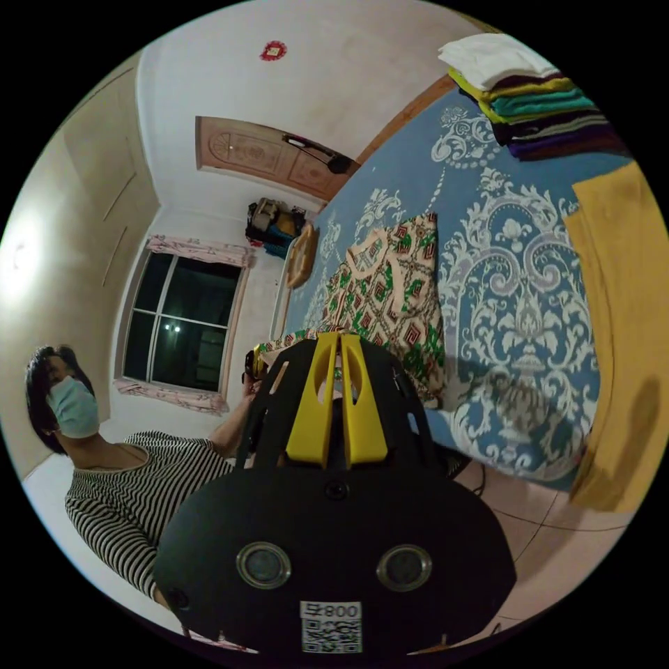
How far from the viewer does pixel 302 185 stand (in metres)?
3.12

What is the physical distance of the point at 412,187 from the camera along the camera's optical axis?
1.795 ft

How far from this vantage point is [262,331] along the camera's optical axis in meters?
4.39

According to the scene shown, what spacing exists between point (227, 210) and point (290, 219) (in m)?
1.60

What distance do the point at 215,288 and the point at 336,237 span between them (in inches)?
163.36

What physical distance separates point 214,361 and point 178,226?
11.182 feet

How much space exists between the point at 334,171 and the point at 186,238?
3.61 metres

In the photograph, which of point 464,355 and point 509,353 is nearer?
point 509,353

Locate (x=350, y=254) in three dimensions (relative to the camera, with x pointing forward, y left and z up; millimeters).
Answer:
(877, -62, 408)

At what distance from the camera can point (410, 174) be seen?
0.56m

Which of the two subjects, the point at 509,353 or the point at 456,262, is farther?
the point at 456,262

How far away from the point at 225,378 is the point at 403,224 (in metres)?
4.63

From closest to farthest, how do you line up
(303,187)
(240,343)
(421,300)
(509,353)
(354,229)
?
1. (509,353)
2. (421,300)
3. (354,229)
4. (303,187)
5. (240,343)

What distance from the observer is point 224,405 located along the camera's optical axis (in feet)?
12.83

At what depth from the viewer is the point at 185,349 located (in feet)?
12.25

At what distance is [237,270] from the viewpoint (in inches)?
167.06

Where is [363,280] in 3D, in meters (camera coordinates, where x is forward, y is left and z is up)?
(0.742, -0.103, 0.236)

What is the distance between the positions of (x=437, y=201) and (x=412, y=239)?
14.6 cm

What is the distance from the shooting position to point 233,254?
3.90 metres

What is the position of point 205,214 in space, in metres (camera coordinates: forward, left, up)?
(3.540, 3.212, 3.070)

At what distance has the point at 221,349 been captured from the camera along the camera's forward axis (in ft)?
13.59

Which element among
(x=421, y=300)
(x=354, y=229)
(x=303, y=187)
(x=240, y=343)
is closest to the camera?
(x=421, y=300)
